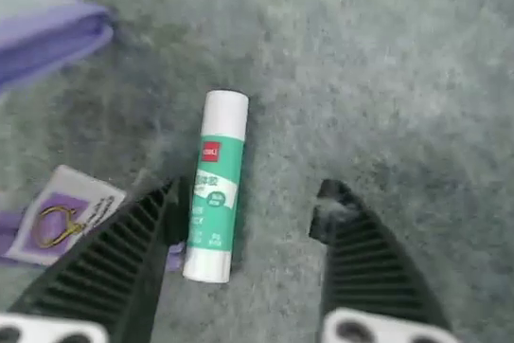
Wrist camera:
The real width of the glue stick is roughly 2 cm.
Measured end to end, the glue stick is approximately 8 cm.
